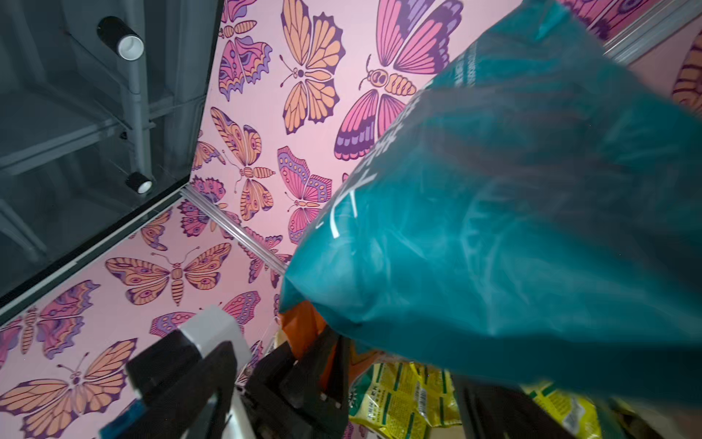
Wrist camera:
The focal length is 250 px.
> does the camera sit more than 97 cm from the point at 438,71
no
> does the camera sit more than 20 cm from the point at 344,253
no
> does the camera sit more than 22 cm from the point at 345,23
yes
